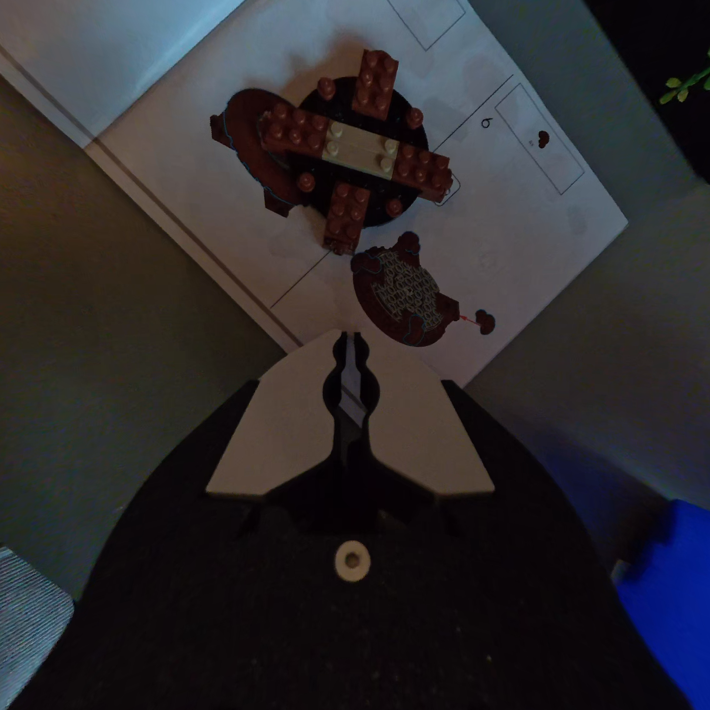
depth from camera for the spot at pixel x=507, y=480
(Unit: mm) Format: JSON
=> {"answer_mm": 66}
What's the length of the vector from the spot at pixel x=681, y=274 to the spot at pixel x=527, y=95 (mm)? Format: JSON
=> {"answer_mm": 127}
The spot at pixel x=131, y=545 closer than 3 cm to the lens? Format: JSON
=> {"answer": false}
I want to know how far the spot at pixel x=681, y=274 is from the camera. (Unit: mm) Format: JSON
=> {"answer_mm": 163}
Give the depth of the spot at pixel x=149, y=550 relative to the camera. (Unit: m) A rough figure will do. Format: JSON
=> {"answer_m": 0.05}
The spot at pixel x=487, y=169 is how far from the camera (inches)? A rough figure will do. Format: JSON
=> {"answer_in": 6}
